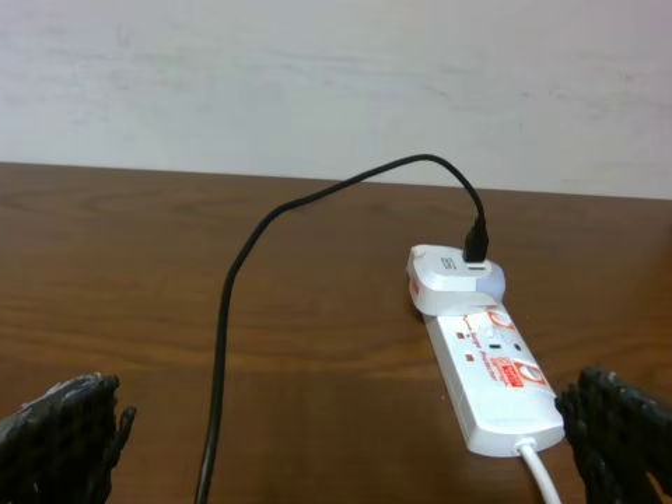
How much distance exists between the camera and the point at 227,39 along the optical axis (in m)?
0.531

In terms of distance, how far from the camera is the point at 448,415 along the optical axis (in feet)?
0.996

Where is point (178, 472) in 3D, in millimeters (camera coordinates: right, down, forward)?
(-89, 125, 255)

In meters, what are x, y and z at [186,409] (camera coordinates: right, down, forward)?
(-0.096, 0.101, 0.291)

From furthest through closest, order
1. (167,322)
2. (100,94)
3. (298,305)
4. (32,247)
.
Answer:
1. (100,94)
2. (32,247)
3. (298,305)
4. (167,322)

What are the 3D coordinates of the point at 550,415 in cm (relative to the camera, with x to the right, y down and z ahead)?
(13.4, 10.1, 28.2)

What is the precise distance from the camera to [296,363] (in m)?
0.332

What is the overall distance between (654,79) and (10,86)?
2.617 ft

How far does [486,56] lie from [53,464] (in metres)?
0.599

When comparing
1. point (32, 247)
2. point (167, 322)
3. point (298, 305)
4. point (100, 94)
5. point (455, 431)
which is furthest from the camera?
point (100, 94)

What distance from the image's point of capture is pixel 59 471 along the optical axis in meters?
0.077

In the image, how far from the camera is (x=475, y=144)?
2.016 ft

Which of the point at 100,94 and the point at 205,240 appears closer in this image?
the point at 205,240

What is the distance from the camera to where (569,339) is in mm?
382

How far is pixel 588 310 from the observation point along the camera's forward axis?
1.376 feet

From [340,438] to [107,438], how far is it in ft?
0.696

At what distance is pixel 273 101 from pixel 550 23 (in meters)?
0.346

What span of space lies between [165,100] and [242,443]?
1.466ft

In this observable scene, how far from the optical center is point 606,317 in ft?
1.357

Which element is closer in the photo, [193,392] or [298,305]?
[193,392]

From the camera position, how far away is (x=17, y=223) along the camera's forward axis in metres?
0.465

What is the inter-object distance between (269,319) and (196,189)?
265 mm

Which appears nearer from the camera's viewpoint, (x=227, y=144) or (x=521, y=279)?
(x=521, y=279)
